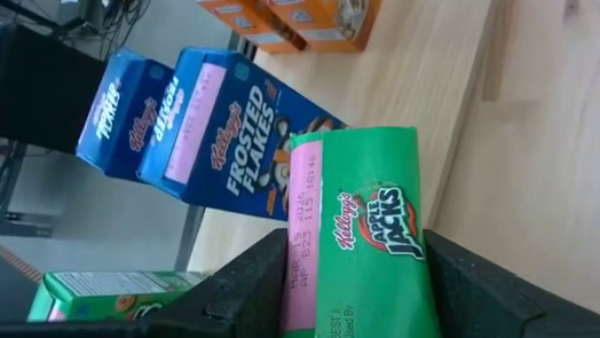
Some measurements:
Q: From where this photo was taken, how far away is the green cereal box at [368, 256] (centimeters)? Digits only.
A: 8.6
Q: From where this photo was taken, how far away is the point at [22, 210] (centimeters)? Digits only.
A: 284.5
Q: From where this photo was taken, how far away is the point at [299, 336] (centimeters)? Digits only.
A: 8.0
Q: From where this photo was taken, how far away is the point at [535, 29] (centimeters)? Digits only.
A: 25.0
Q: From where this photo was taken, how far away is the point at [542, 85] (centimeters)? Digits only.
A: 23.9
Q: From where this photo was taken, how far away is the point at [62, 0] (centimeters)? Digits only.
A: 287.3
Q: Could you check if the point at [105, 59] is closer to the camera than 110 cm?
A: no
